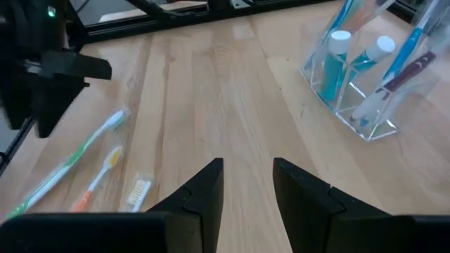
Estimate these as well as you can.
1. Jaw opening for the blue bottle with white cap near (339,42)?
2.5 cm.
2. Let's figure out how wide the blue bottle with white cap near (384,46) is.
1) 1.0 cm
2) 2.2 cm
2) 2.2 cm
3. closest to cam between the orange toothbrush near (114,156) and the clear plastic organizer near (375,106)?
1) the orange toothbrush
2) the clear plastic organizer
2) the clear plastic organizer
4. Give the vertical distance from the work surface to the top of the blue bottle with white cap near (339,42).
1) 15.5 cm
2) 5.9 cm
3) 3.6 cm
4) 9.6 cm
4) 9.6 cm
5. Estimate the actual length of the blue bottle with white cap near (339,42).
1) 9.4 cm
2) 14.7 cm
1) 9.4 cm
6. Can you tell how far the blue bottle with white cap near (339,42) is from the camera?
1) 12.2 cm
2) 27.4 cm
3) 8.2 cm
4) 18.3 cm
2) 27.4 cm
